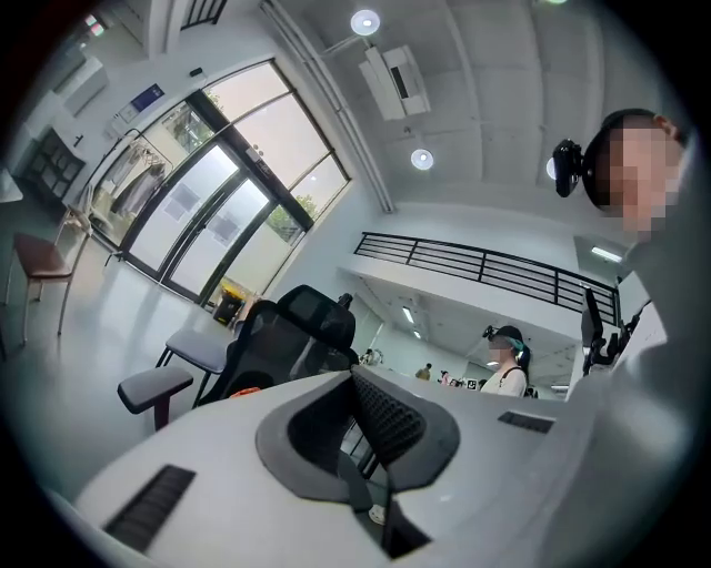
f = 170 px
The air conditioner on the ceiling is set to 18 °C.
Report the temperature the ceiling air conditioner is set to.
The ceiling air conditioner is set to 18 °C.
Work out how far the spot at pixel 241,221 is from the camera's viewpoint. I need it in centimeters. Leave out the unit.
259
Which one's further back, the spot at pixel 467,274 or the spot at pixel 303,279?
spot at pixel 303,279
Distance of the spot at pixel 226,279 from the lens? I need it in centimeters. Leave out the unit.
265
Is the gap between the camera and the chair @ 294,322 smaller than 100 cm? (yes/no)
Yes.
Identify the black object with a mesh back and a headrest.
It is an office chair.
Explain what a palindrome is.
A palindrome is a word or phrase that reads the same forwards and backwards.
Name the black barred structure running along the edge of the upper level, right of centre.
a railing
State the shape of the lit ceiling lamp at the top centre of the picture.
round
